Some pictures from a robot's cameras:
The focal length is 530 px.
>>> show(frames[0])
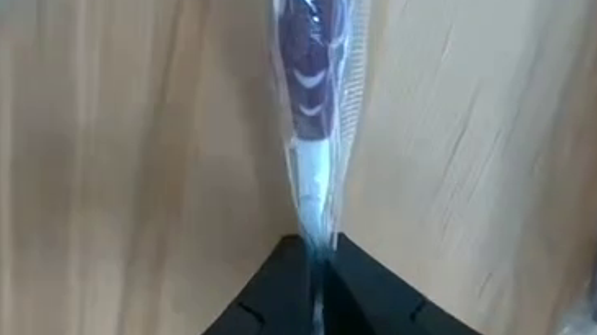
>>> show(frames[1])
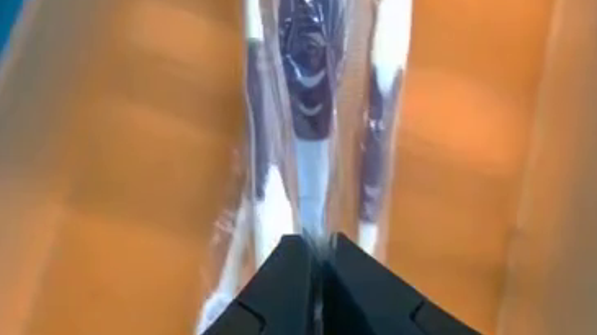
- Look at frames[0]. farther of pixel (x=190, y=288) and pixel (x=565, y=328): pixel (x=565, y=328)
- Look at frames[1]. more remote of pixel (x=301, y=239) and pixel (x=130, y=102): pixel (x=130, y=102)
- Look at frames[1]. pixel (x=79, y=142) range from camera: 7.6 inches
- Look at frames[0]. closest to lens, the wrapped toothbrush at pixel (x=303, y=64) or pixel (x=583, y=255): the wrapped toothbrush at pixel (x=303, y=64)
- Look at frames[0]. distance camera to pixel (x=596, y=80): 4.7 inches
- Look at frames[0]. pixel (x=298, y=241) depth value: 4.0 inches
